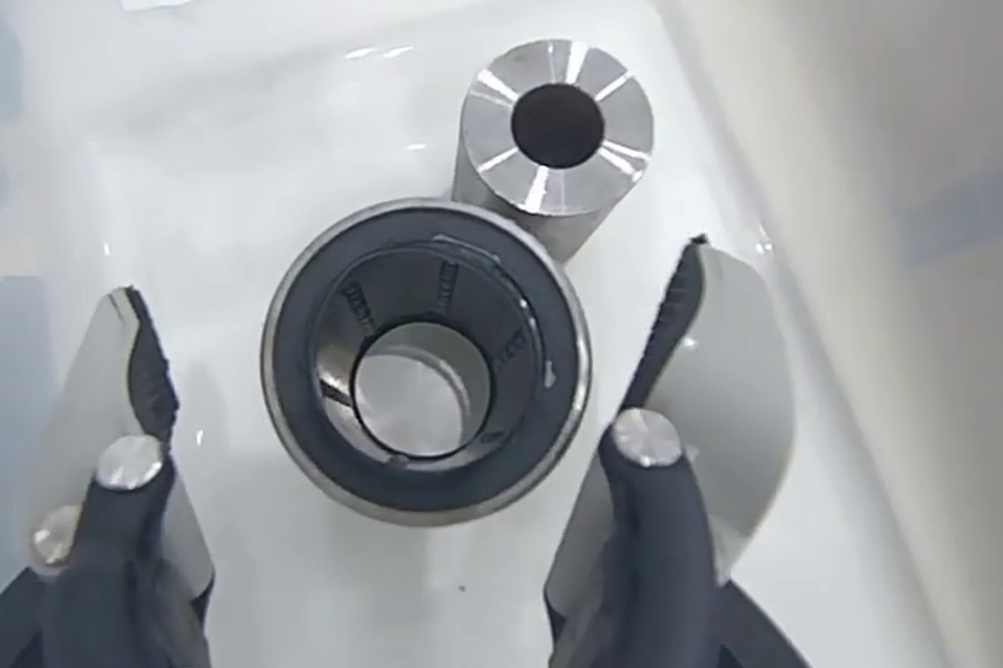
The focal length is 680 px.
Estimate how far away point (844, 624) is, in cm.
15.6
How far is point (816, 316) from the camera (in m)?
0.172
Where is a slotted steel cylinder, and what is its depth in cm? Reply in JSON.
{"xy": [556, 158], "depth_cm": 13.7}
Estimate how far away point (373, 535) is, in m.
0.168
